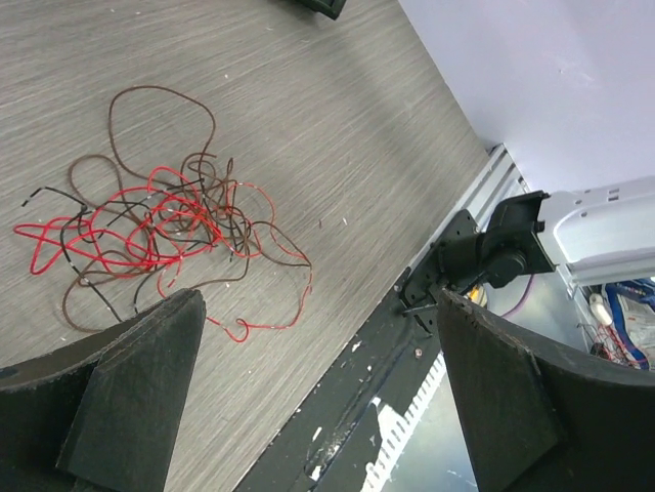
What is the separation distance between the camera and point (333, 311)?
0.41 m

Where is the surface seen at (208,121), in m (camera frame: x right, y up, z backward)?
(-0.114, 0.120, -0.379)

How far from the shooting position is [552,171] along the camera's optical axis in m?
0.70

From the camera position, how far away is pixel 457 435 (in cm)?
48.1

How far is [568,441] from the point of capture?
0.229 ft

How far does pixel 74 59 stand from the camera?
12.54 inches

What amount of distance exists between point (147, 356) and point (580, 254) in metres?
0.42

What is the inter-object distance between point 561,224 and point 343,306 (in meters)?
0.23

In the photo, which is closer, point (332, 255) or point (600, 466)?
point (600, 466)

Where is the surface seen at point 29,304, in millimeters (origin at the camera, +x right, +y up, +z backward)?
(-201, -38, -267)

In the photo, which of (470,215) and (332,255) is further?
(470,215)

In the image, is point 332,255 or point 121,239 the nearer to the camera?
point 121,239

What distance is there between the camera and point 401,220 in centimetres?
51.1

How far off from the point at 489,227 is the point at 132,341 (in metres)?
0.43

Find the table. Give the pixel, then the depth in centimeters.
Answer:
[338, 123], 48.3 centimeters

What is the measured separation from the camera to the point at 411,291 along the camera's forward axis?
48.0 cm

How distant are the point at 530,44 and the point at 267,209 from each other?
0.50 metres

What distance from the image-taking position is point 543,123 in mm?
664
